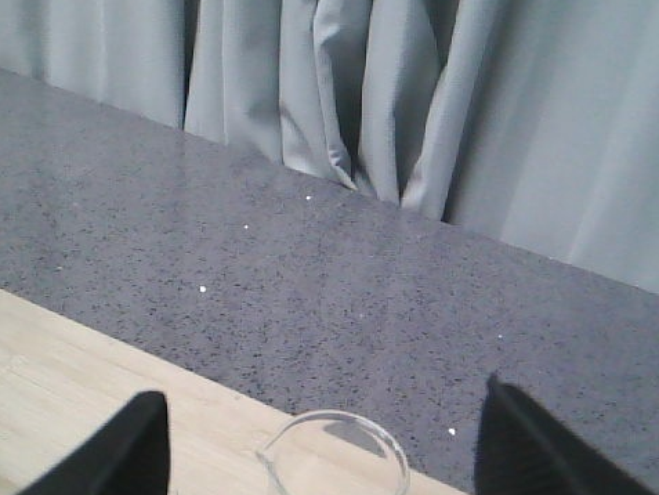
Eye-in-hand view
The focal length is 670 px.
(1) Would the surface at (318, 398) be more than 20 centimeters from the camera in this shot?
1) No
2) Yes
Solution: 2)
(2) What's the camera depth reading for the surface at (290, 309)?
1) 21.9 centimeters
2) 15.4 centimeters
3) 44.5 centimeters
4) 31.2 centimeters
Solution: 3)
(3) Which of the surface at (417, 350) and the surface at (89, 432) is at the greater distance from the camera?
1) the surface at (89, 432)
2) the surface at (417, 350)
Solution: 2)
(4) The surface at (257, 299) — depth?
1) 44.9 centimeters
2) 25.9 centimeters
Solution: 1)
(5) depth of the surface at (79, 159)
1) 59.9 centimeters
2) 28.3 centimeters
Solution: 1)
(6) Please give distance of the surface at (318, 398) from the surface at (79, 159).
1) 21.8 centimeters
2) 91.3 centimeters
3) 35.1 centimeters
4) 56.6 centimeters
Solution: 3)
